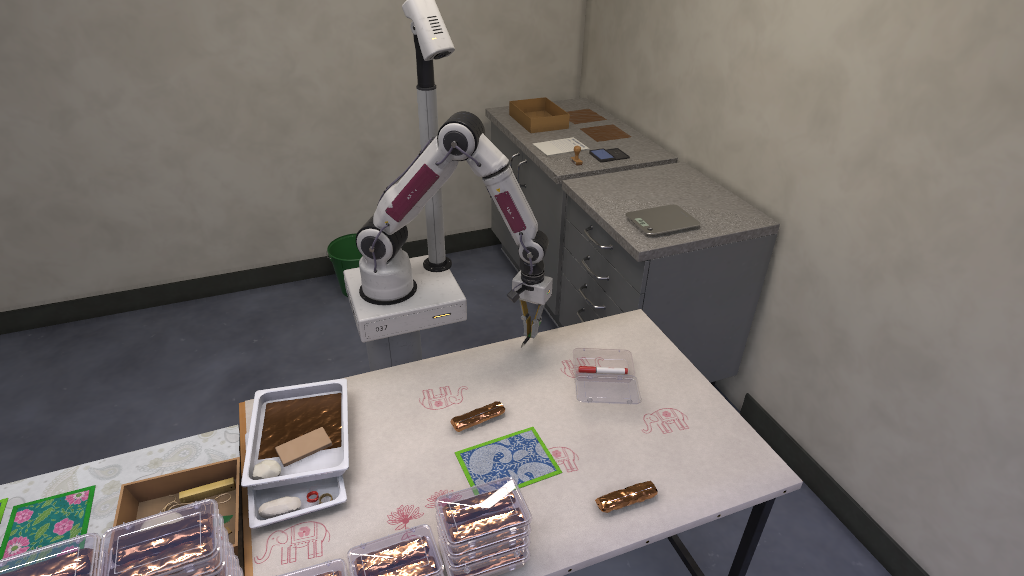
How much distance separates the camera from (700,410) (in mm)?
1619

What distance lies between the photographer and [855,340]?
2016 mm

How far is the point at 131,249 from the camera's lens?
303.8cm

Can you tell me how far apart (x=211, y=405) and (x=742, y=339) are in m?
2.227

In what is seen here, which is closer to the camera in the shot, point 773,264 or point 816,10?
point 816,10

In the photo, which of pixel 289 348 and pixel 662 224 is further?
pixel 289 348

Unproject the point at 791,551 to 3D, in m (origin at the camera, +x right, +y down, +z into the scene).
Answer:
(0.949, 0.894, 2.115)

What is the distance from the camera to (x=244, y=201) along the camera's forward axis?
10.216 ft

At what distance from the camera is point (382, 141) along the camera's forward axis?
10.524 feet

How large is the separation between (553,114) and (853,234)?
1.621 m

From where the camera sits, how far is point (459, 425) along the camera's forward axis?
1.535 m

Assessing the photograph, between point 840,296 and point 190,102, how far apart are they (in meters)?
2.763

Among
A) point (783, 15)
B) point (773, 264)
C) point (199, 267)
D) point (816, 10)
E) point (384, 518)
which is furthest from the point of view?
point (199, 267)

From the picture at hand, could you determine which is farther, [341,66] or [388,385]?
[341,66]

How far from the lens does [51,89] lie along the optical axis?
2580 millimetres

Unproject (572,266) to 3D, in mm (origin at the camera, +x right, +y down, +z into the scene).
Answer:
(257, -91, 2651)

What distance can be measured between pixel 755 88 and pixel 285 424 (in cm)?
189.2

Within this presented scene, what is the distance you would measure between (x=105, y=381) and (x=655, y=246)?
96.04 inches

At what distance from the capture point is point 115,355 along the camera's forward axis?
2.902 m

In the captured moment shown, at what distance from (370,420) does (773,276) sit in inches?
61.64

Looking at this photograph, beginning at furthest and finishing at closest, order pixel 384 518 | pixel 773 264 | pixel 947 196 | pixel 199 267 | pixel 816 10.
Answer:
pixel 199 267 > pixel 773 264 > pixel 816 10 > pixel 947 196 > pixel 384 518

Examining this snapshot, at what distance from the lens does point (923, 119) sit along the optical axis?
5.460 ft

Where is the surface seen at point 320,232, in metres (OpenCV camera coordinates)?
(-1.030, -0.298, 3.350)
